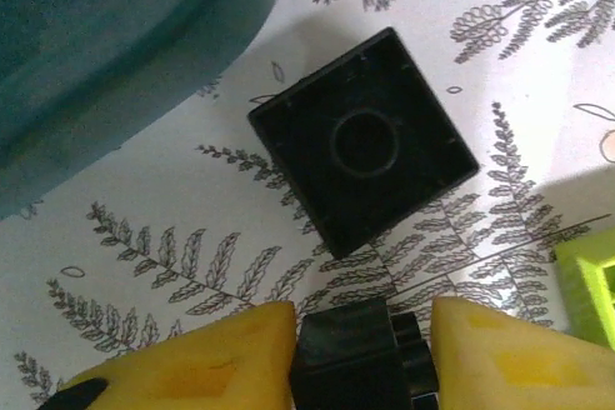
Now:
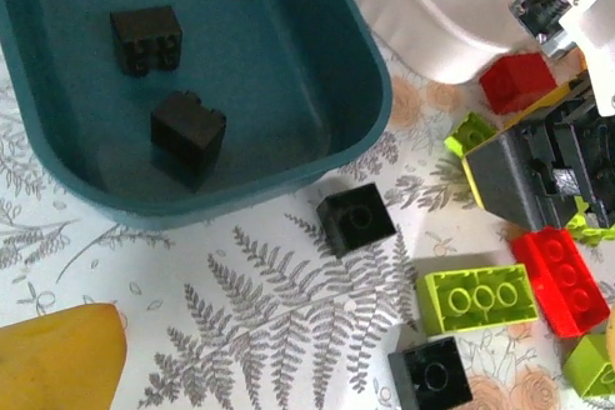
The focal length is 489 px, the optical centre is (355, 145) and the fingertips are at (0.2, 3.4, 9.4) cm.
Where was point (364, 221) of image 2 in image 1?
[380, 153]
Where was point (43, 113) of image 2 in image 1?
out of view
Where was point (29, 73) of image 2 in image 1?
out of view
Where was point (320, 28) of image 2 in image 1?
out of view
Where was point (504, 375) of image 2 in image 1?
out of view
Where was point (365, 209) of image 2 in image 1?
[377, 116]
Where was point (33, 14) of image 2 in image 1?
out of view
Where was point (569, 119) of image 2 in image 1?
out of view
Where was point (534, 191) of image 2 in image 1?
out of view
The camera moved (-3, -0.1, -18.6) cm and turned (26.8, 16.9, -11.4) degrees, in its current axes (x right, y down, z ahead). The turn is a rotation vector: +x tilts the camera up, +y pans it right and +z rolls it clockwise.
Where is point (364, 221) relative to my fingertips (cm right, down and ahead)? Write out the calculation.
In image 1: (380, 153)
Lens distortion: small
Corrected for the turn = (380, 153) rotated by (-26.8, -16.9, 11.4) degrees = (196, 397)
Shift in y = 397 - 221 = 176 px
Pixels from centre = 397 - 145 = 252 px
Depth = (focal length * move down - pixels from centre * move ahead) / shift = (489 * (-0.1) - 252 * (-18.6)) / 176 = (-48.9 - (-4687.2)) / 176 = 4638.3 / 176 = 26.4 cm
Right of the camera = (x - centre x) * depth / focal length = (364 - 355) * 26.4 / 489 = 0.5 cm
Down from the camera = (y - centre y) * depth / focal length = (221 - 145) * 26.4 / 489 = 4.1 cm
Offset = (right, down, depth) - fingertips = (0.5, 4.1, 26.4) - (0.2, 3.4, 9.4) = (0.3, 0.7, 17.0) cm
Would closing now pinch that exact spot? no
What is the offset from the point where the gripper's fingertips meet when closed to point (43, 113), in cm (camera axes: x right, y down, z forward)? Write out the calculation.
In image 1: out of view, so can't triangulate
Depth by eye ≈ 19.7 cm
Right of the camera ≈ -12.8 cm
Down from the camera ≈ -1.3 cm
Offset = (right, down, depth) - fingertips = (-12.8, -1.3, 19.7) - (0.2, 3.4, 9.4) = (-13.0, -4.7, 10.3) cm
Would closing now pinch that exact spot? no
